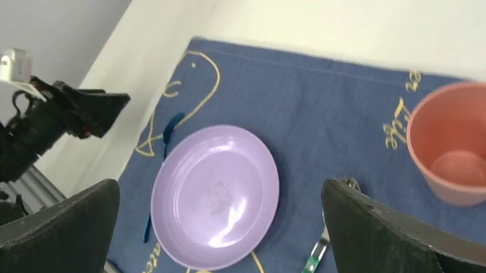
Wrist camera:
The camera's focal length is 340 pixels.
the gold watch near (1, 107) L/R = No gold watch in this image.
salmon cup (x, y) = (460, 142)
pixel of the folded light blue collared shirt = Can't see any folded light blue collared shirt.
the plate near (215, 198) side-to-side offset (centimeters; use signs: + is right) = -1.4
